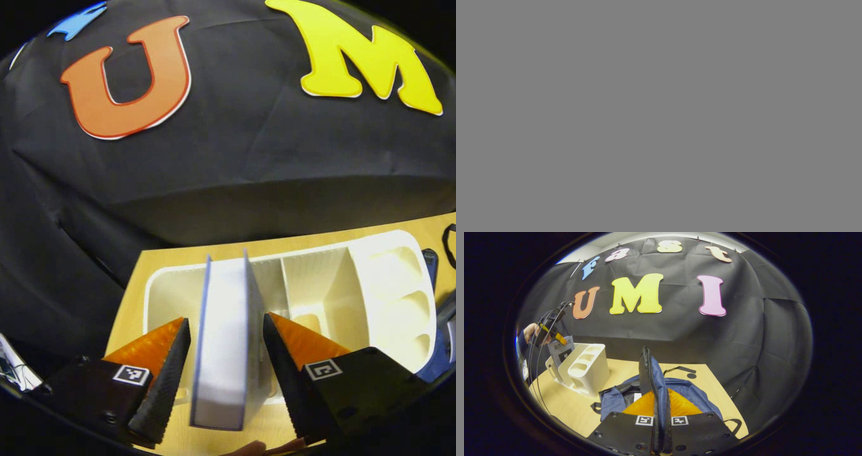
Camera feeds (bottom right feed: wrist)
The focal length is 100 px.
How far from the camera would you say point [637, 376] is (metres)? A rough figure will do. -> About 0.50m.
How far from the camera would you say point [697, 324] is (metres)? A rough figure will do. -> About 0.53m.
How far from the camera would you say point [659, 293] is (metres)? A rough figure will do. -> About 0.50m.
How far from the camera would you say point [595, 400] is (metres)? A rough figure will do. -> About 0.31m.
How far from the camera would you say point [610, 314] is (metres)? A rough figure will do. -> About 0.58m.
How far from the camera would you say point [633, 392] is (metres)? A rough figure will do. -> About 0.38m.
